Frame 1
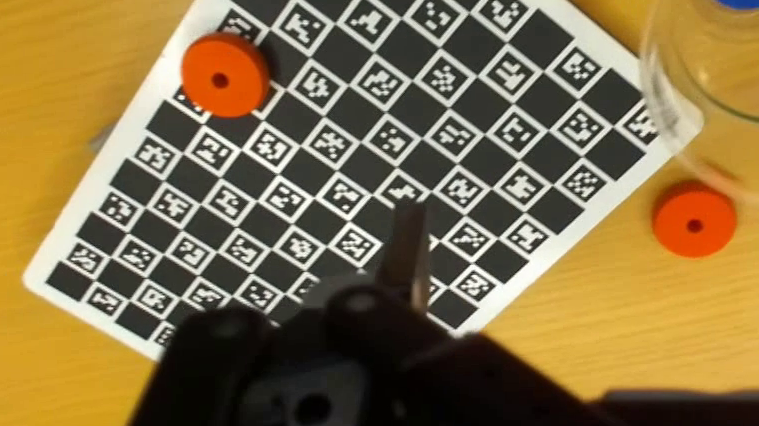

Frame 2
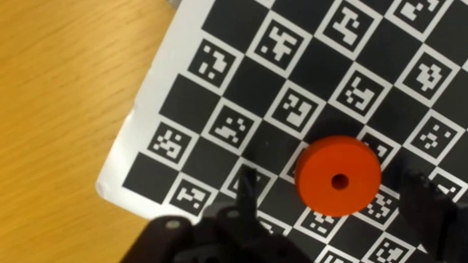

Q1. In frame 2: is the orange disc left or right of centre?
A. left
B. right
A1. B

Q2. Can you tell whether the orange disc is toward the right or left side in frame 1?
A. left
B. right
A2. A

